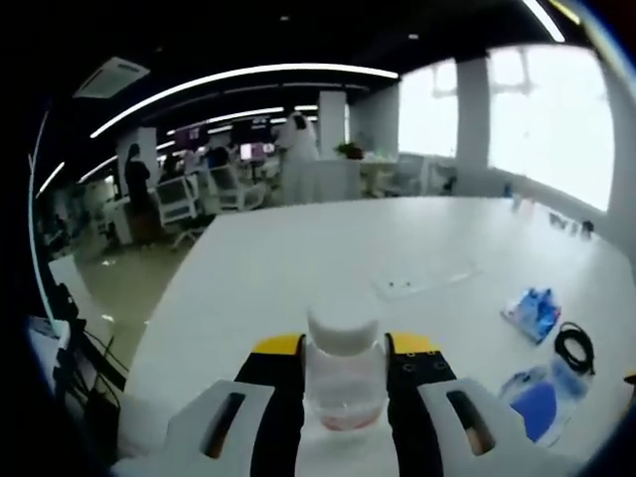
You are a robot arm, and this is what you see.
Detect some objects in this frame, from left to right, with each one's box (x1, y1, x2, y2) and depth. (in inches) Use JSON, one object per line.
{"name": "white office chair", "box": [154, 177, 205, 248], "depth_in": 72.9}
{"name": "white office chair", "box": [309, 159, 362, 203], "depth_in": 46.2}
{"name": "green potted plant", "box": [335, 142, 364, 160], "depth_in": 126.3}
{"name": "white office chair", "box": [379, 156, 425, 197], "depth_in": 113.3}

